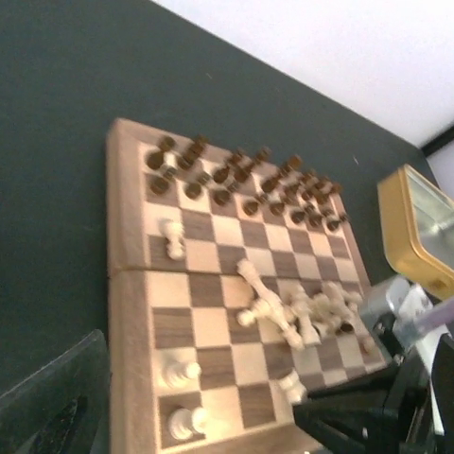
Query: Give the distance from the end effector fingertips to the board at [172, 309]. Give it in centimeters.
Result: 18.9 cm
